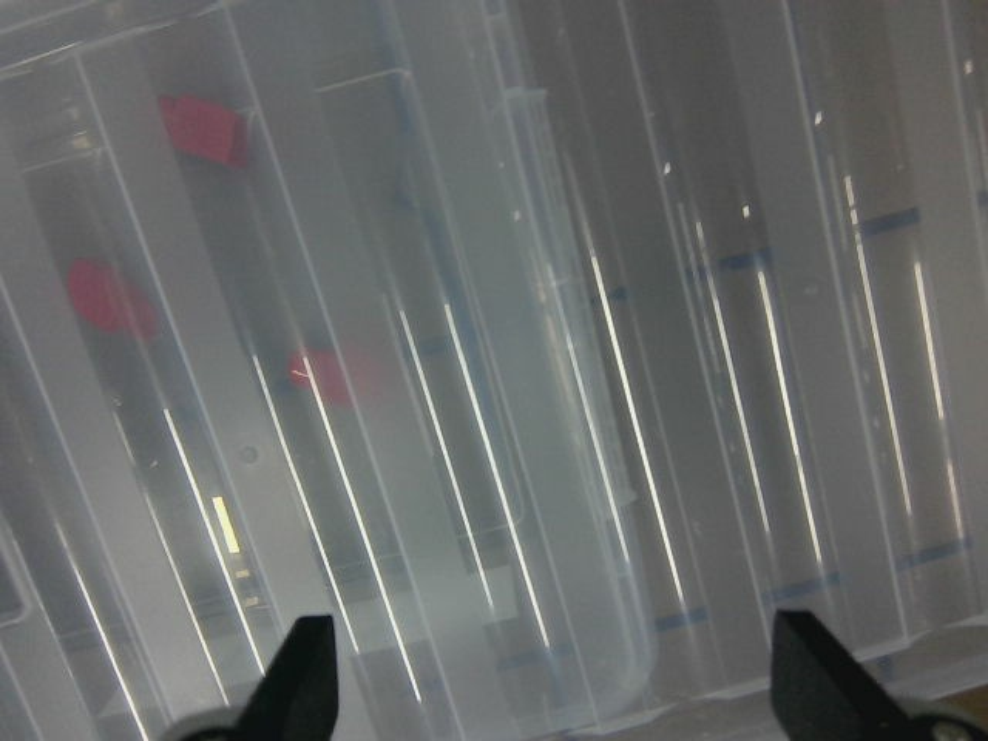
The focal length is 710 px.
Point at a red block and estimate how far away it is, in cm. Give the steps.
Pixel: (204, 130)
Edges: (162, 115), (246, 142)
Size in the image = √((246 - 162)² + (142 - 115)²) = 88 px
Physical size ≈ 3.4 cm
Distance from the camera = focal length × physical size / size in the image = 710 × 3.4 / 88 = 27.4 cm
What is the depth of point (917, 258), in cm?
29.5
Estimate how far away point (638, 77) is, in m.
0.282
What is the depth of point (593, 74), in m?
0.282
